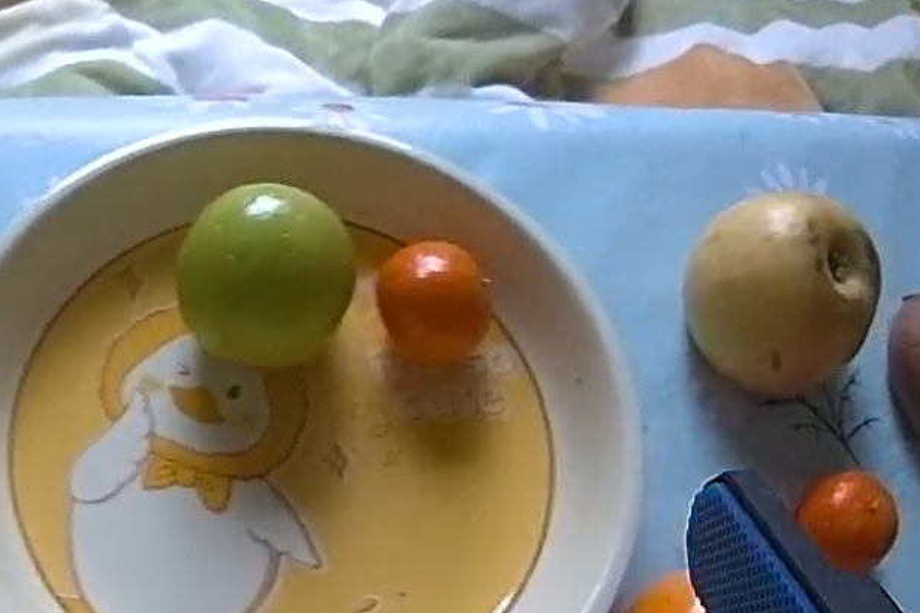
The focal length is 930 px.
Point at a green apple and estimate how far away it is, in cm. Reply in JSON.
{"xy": [267, 275], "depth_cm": 24.8}
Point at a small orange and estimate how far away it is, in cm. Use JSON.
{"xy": [434, 301], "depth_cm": 26.5}
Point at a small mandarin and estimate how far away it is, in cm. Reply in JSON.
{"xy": [845, 518], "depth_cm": 24.9}
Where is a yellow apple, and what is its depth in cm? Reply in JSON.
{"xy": [783, 290], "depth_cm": 26.8}
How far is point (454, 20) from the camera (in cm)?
57.4
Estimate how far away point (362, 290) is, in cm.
29.9
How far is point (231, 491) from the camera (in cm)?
25.6
